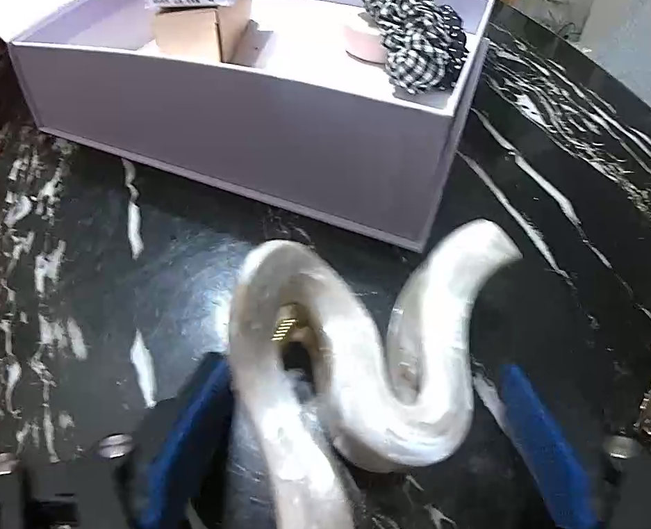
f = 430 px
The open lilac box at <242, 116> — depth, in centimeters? The open lilac box at <242, 116> appears at a camera distance of 13.8 cm.
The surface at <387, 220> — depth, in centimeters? The surface at <387, 220> appears at a camera distance of 14.9 cm.
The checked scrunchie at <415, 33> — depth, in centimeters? The checked scrunchie at <415, 33> appears at a camera distance of 18.6 cm.
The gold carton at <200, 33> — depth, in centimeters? The gold carton at <200, 33> appears at a camera distance of 18.9 cm.
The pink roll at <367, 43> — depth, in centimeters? The pink roll at <367, 43> appears at a camera distance of 22.1 cm.
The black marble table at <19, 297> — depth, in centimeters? The black marble table at <19, 297> appears at a camera distance of 13.8 cm.
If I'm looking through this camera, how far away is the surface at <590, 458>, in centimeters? The camera is separated from the surface at <590, 458> by 6.5 cm.
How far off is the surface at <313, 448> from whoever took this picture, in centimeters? The surface at <313, 448> sits 9.2 cm from the camera.
